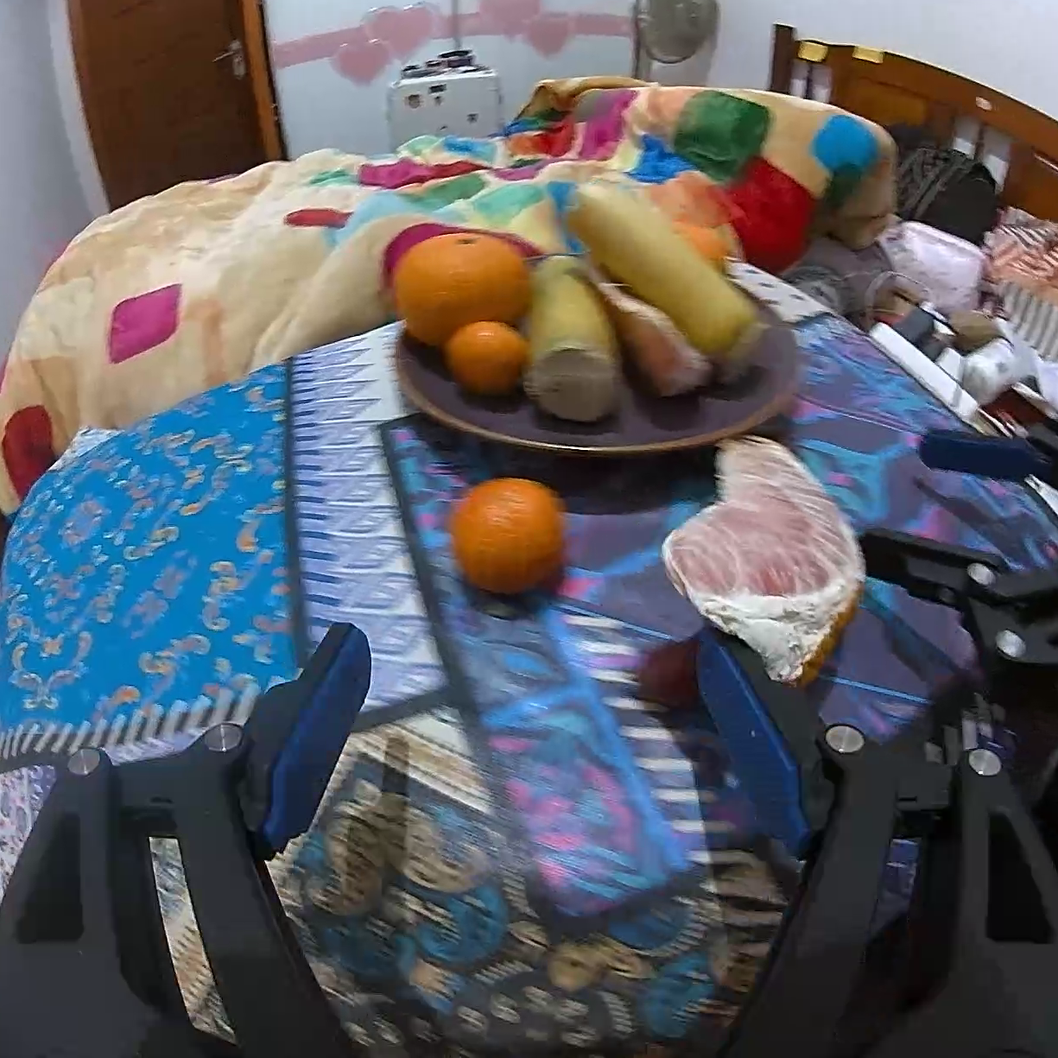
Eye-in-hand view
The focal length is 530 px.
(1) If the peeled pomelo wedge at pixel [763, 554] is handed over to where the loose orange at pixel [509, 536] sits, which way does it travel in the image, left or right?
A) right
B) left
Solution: B)
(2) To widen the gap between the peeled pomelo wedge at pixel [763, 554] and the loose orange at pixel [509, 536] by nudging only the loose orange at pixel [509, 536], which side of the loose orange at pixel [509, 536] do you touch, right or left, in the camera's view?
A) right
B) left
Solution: A)
